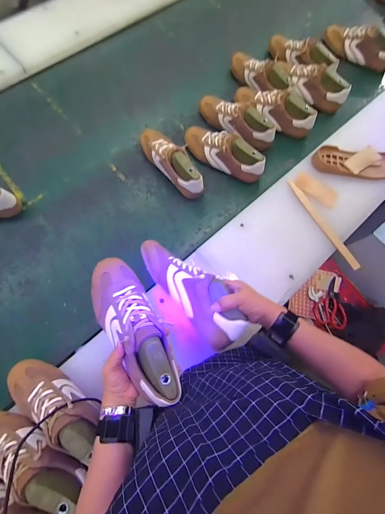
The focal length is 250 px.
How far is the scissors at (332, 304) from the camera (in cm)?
87.1
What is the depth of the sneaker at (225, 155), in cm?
75.7
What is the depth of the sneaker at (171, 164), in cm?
73.9
